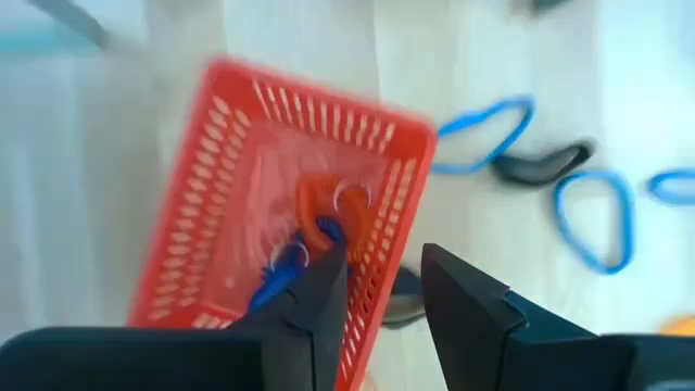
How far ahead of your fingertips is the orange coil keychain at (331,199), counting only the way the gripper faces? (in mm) 102 millimeters.
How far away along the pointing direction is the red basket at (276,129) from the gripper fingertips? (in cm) 12.2 centimeters.
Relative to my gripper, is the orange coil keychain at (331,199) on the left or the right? Left.
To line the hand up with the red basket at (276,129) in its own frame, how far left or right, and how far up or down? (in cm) Left by 5.6 centimeters / up by 2.1 centimeters.
